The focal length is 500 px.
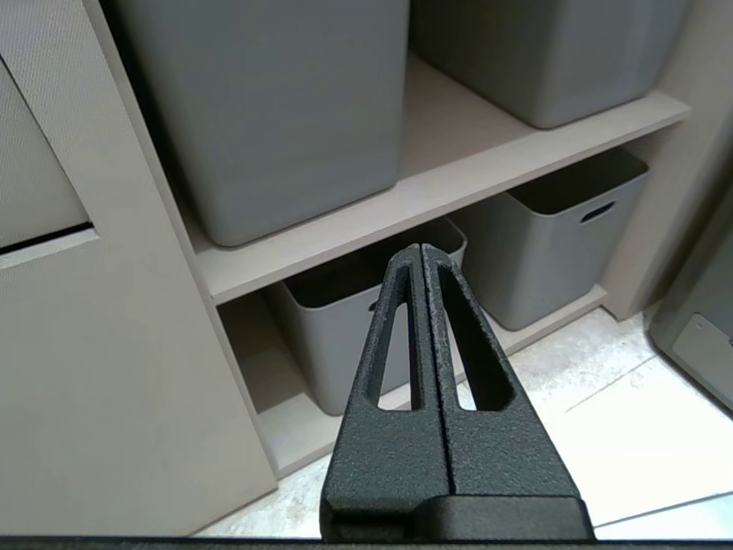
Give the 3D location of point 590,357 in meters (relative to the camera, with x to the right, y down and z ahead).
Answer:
(0.433, 0.159, 0.945)

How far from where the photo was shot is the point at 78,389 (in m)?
0.46

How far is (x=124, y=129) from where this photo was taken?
1.093 feet

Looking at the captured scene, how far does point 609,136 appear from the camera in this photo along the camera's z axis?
0.69 m

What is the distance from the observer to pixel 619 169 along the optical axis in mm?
849

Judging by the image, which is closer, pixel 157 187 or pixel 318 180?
pixel 157 187

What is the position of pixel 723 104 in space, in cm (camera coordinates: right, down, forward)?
(49.4, -23.7, 67.3)

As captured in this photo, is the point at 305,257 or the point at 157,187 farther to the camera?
the point at 305,257

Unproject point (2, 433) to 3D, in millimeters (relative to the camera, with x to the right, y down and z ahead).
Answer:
(-330, 144, 450)

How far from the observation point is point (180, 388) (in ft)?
1.72

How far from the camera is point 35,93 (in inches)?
11.65

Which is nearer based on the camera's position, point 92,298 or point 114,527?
point 92,298

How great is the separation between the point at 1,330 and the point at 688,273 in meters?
0.93

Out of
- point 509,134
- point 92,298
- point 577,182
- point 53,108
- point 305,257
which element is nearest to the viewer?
point 53,108

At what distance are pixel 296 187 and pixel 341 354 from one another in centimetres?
28.2

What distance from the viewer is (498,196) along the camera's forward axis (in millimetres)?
792

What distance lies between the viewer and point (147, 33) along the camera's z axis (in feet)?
1.18

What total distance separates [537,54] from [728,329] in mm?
541

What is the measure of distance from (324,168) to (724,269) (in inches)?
25.40

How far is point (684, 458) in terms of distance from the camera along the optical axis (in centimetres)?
80.2

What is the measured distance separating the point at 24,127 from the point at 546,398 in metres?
0.85

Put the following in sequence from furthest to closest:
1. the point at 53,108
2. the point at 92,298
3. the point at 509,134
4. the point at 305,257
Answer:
the point at 509,134 > the point at 305,257 > the point at 92,298 > the point at 53,108

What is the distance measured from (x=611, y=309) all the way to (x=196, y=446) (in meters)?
0.83
